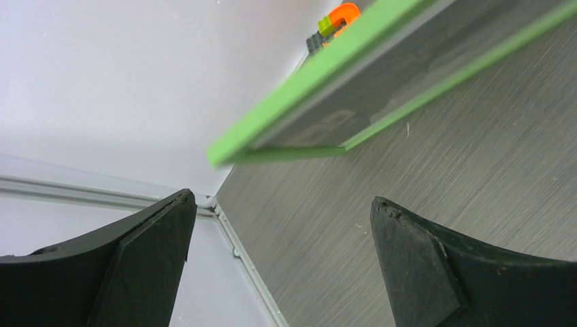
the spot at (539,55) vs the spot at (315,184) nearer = the spot at (539,55)
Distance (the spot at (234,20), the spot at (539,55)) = 0.521 meters
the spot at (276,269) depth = 0.619 meters
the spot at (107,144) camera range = 0.619 meters
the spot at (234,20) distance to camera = 0.604 meters
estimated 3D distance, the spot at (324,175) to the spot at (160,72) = 0.391 meters
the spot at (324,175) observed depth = 0.592 meters
